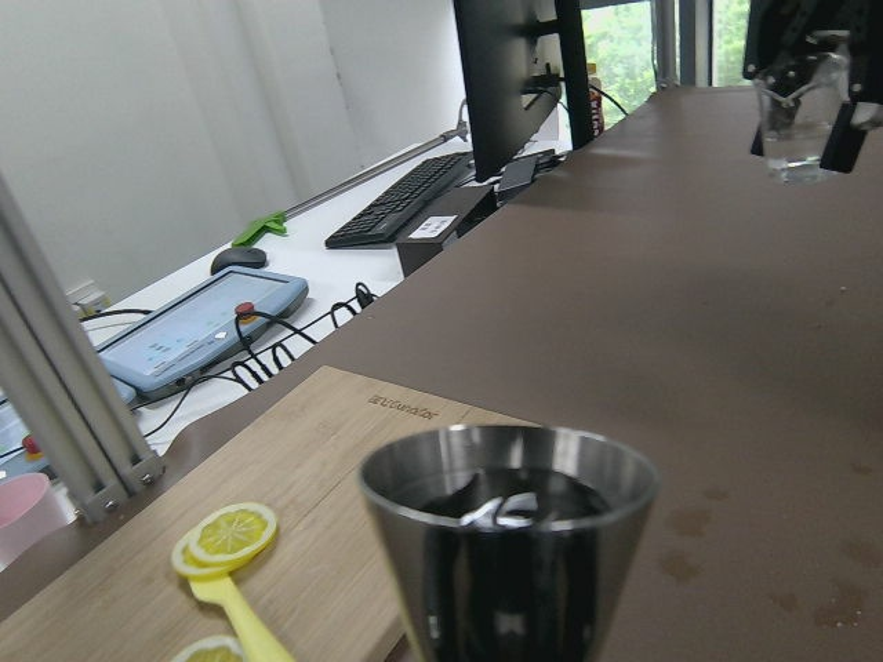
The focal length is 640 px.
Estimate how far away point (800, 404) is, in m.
0.457
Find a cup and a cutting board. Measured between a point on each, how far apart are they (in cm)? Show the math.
Cup: at (491, 537), depth ≈ 8.4 cm
Cutting board: at (320, 586), depth ≈ 38.7 cm
Gap across the image ≈ 14.9 cm
Depth gap = 38.7 - 8.4 = 30.3 cm
Total distance = √(gap across the image² + depth gap²) = √(14.9² + 30.3²) = 33.8 cm
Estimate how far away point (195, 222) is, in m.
2.668
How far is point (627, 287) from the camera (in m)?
0.648
